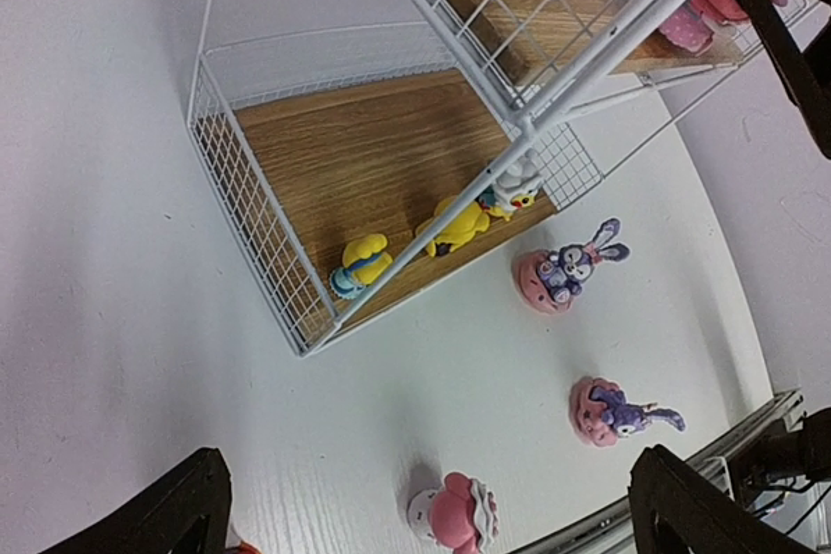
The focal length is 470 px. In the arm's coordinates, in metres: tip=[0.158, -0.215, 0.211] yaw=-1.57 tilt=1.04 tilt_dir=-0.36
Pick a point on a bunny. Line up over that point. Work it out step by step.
Bunny: pixel (567, 267)
Where the gripper would land: (253, 467)
Offset right in the picture ≈ 0.239 m
Offset up in the picture ≈ 0.174 m
Picture right, in the arm's axes = (cos(yaw), sin(yaw)) = (cos(-1.57), sin(-1.57)) = (0.001, -1.000)
Picture up, in the arm's axes = (-sin(yaw), cos(yaw)) = (1.000, 0.001)
Move = offset right × picture right + offset up × picture up = 0.239 × (0.001, -1.000) + 0.174 × (1.000, 0.001) = (0.174, -0.239) m
New position = tip + move = (0.158, -0.215) + (0.174, -0.239) = (0.332, -0.454) m
Length of the move = √(0.174² + (-0.239)²) = 0.296 m
Lined up already (within 0.02 m)? 0.296 ≥ 0.02, so no
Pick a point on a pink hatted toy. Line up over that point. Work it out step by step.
Pink hatted toy: pixel (453, 517)
Where the gripper would land: (253, 467)
Offset right in the picture ≈ 0.111 m
Offset up in the picture ≈ -0.025 m
Picture right, in the arm's axes = (cos(yaw), sin(yaw)) = (cos(-1.57), sin(-1.57)) = (0.001, -1.000)
Picture up, in the arm's axes = (-sin(yaw), cos(yaw)) = (1.000, 0.001)
Move = offset right × picture right + offset up × picture up = 0.111 × (0.001, -1.000) + (-0.025) × (1.000, 0.001) = (-0.025, -0.111) m
New position = tip + move = (0.158, -0.215) + (-0.025, -0.111) = (0.133, -0.326) m
Length of the move = √((-0.025)² + (-0.111)²) = 0.114 m
Lined up already (within 0.02 m)? 0.114 ≥ 0.02, so no
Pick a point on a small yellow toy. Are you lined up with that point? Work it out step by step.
Small yellow toy: pixel (475, 222)
Where the gripper would land: (253, 467)
Offset right in the picture ≈ 0.121 m
Offset up in the picture ≈ 0.173 m
Picture right, in the arm's axes = (cos(yaw), sin(yaw)) = (cos(-1.57), sin(-1.57)) = (0.001, -1.000)
Picture up, in the arm's axes = (-sin(yaw), cos(yaw)) = (1.000, 0.001)
Move = offset right × picture right + offset up × picture up = 0.121 × (0.001, -1.000) + 0.173 × (1.000, 0.001) = (0.173, -0.121) m
New position = tip + move = (0.158, -0.215) + (0.173, -0.121) = (0.331, -0.336) m
Length of the move = √(0.173² + (-0.121)²) = 0.211 m
Lined up (within 0.02 m)? 0.211 ≥ 0.02, so no
